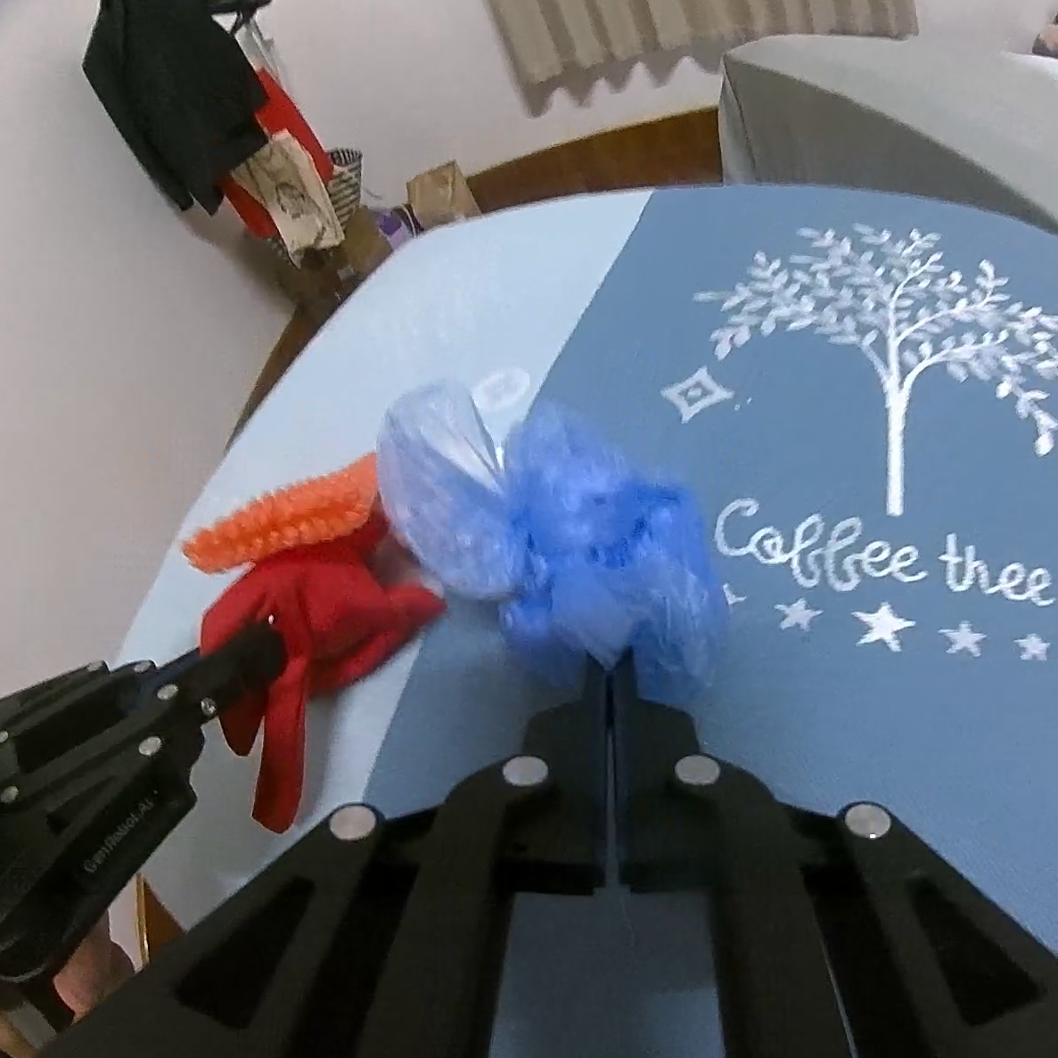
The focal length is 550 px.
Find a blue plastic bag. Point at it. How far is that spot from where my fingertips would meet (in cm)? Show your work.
Where the fingertips would meet: at (612, 681), depth ≈ 12.9 cm
Blue plastic bag: at (592, 555), depth ≈ 13.0 cm
Ahead = object depth - fingertip depth = 13.0 - 12.9 = 0.1 cm
Right of the fingertips ≈ -0.5 cm
Down from the fingertips ≈ -3.1 cm
Total distance = sqrt(ahead^2 + right^2 + down^2) = sqrt(0.1^2 + (-0.5)^2 + (-3.1)^2) = 3.1 cm
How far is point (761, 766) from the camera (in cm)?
15.1
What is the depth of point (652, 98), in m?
1.552
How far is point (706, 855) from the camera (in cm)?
6.6
